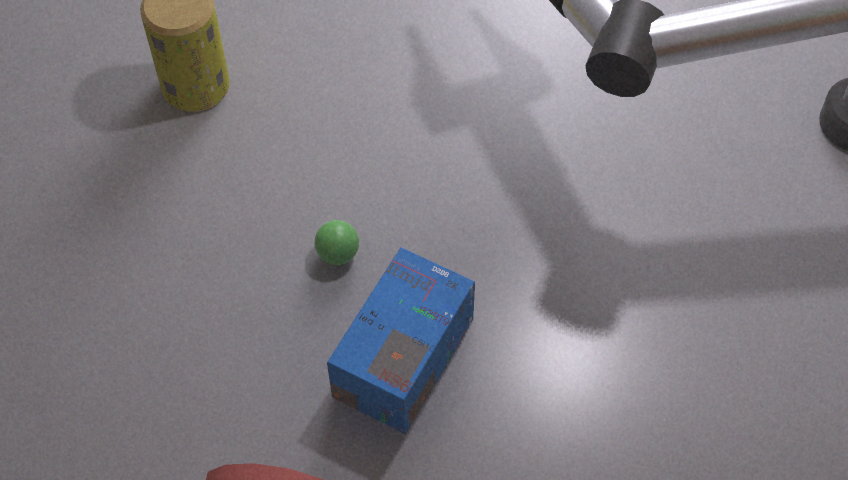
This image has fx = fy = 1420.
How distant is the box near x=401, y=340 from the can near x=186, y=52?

0.34 m

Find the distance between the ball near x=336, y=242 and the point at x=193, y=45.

0.22 m

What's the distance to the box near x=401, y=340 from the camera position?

1.15 m

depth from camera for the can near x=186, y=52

1.28 m

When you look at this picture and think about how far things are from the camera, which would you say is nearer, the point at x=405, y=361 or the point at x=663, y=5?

the point at x=405, y=361

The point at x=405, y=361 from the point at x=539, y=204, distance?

0.24 m

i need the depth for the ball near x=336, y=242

1.24 m

